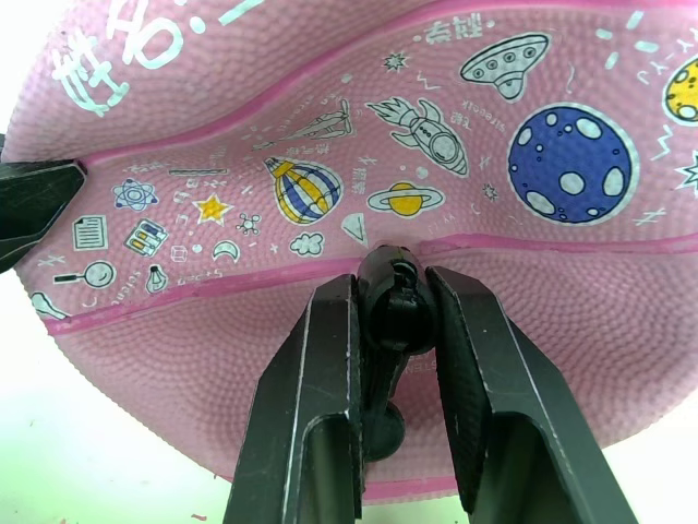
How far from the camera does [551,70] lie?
0.248 feet

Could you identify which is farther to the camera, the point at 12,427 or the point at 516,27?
the point at 12,427

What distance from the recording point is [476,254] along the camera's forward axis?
107 mm

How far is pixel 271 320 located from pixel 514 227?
0.067m

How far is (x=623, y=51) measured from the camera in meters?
0.069

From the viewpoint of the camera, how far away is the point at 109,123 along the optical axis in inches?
3.38

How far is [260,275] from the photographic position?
118 millimetres

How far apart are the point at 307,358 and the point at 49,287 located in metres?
0.082

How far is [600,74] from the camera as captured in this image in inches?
2.84

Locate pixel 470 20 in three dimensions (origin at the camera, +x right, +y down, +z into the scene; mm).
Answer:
(21, -41, 72)

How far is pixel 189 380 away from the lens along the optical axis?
0.355 ft

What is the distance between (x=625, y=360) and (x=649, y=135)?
46 millimetres

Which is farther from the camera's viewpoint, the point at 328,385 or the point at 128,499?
the point at 128,499

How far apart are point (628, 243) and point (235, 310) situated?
96 millimetres

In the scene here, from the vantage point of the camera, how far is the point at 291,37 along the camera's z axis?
0.071 meters

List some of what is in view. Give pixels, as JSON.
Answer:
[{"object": "needle", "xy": [395, 310]}]

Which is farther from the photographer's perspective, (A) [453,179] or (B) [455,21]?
(A) [453,179]

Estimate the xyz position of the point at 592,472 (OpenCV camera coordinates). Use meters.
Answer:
(0.031, 0.027, 0.054)
